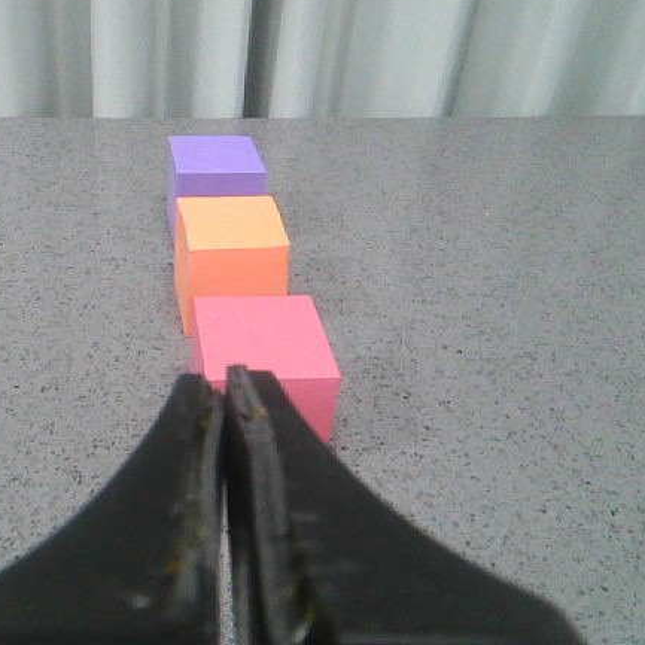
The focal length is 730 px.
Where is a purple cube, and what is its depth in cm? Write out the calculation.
Location: (209, 164)
Opposite edges: (169, 185), (265, 185)
Span in the image = 265 - 169 = 96 px
True span ≈ 6.5 cm
Depth = focal length × true span / span in the image = 730 × 6.5 / 96 = 49.4 cm
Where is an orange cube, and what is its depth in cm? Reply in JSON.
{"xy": [231, 243], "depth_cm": 40.4}
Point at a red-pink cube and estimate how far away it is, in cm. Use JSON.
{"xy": [274, 335], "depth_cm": 33.9}
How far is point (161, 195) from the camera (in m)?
0.574
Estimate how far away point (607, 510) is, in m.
0.343
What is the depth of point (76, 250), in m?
0.499
